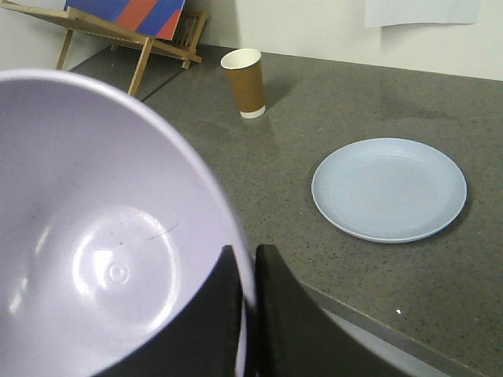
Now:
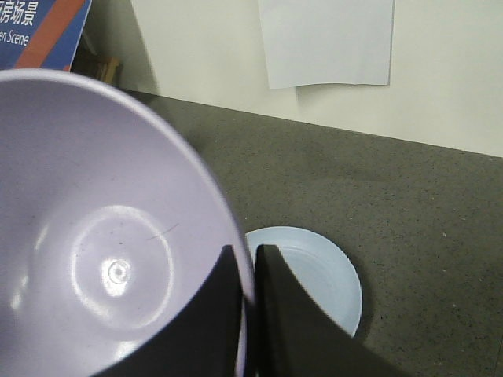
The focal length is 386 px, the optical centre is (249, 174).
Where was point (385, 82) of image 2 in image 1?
[473, 20]
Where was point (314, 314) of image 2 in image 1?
on the gripper
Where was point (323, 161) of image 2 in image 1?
[408, 94]
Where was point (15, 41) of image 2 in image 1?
out of view
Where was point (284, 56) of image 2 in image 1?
out of view
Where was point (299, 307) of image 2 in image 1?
on the gripper
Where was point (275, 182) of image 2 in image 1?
[365, 111]
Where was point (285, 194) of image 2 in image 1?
[376, 119]
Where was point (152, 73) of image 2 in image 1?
[236, 25]
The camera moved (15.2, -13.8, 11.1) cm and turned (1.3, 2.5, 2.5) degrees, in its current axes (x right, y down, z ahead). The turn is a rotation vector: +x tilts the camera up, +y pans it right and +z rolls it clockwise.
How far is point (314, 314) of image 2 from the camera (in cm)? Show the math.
Match in image 1: it moves with the camera, so can't triangulate
Depth ≈ 7.8 cm
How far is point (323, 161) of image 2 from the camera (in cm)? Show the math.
Match in image 1: (408, 94)
Lens distortion: small
With the camera's turn undone = (408, 94) rotated by (-1.3, -2.5, -2.5) degrees = (385, 98)
Parallax in y = 98 − 161 = -63 px
Pixels from centre = 98 − 174 = -76 px
Depth = (focal length × move down − pixels from centre × move ahead) ÷ parallax = (386 × (-13.8) − (-76) × 11.1) ÷ (-63) = (-5326.8 − (-843.6)) ÷ (-63) = -4483.2 ÷ (-63) = 71.2 cm
